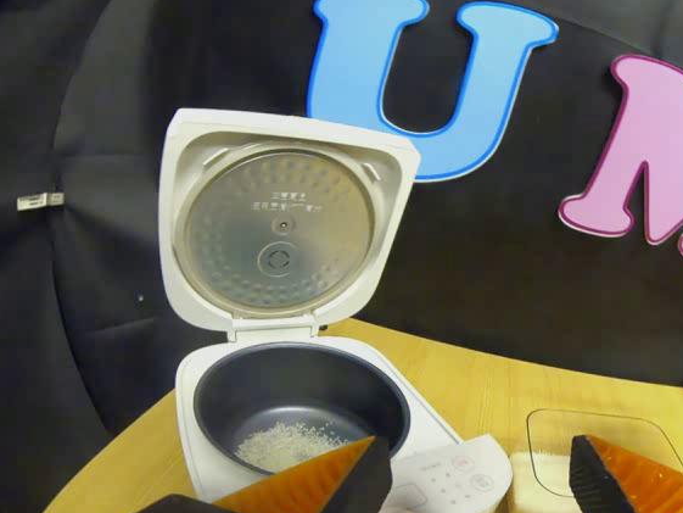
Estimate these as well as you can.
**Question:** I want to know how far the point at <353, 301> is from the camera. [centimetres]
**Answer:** 44.8

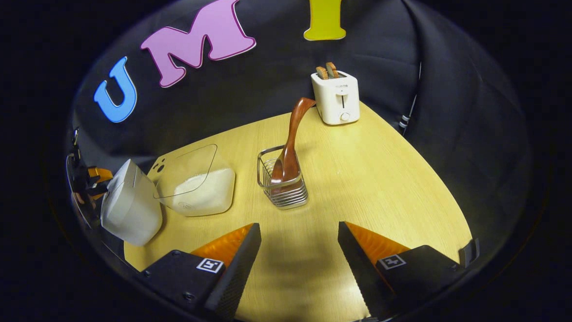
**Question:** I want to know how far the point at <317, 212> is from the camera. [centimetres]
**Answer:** 28.4

